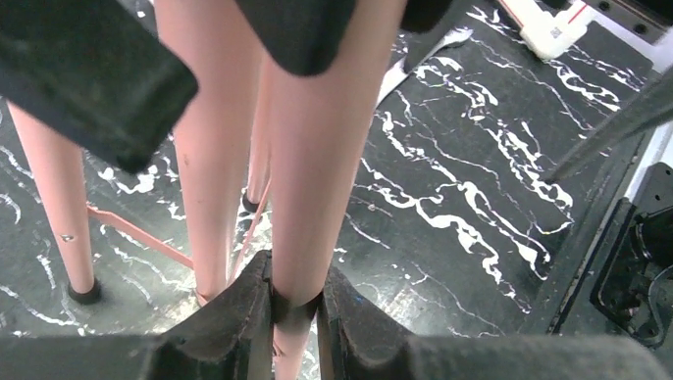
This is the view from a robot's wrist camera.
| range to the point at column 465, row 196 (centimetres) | 41 |
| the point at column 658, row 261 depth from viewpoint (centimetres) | 41 |
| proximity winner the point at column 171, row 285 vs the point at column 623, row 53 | point at column 171, row 285 |
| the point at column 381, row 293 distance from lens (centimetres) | 35 |
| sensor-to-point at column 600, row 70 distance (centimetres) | 53 |
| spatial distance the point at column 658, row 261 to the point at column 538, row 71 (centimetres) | 23 |
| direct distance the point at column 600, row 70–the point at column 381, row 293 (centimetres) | 41 |
